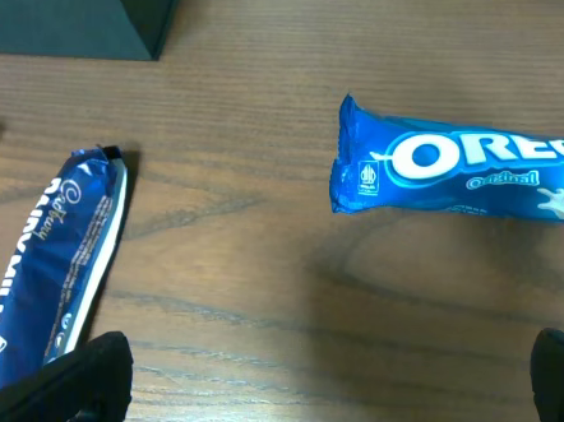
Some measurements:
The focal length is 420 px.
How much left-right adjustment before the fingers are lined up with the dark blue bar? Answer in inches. left 5.1 in
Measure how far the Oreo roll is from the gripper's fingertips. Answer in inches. 5.2 in
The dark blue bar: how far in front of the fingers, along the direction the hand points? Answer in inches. 3.6 in
